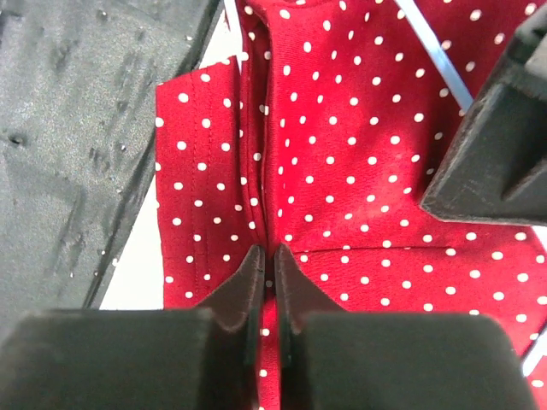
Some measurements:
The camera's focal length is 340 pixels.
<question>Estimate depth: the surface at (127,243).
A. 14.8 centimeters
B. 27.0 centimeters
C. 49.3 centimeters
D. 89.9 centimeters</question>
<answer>A.</answer>
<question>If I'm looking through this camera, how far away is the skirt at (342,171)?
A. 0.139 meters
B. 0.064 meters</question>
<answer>A.</answer>
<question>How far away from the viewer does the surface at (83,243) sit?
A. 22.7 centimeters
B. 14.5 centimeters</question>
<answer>B.</answer>
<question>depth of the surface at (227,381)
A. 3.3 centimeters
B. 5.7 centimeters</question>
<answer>B.</answer>
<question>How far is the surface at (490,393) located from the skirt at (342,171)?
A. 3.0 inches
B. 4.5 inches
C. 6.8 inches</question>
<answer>B.</answer>
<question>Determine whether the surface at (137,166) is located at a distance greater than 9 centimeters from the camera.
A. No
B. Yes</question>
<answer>B.</answer>
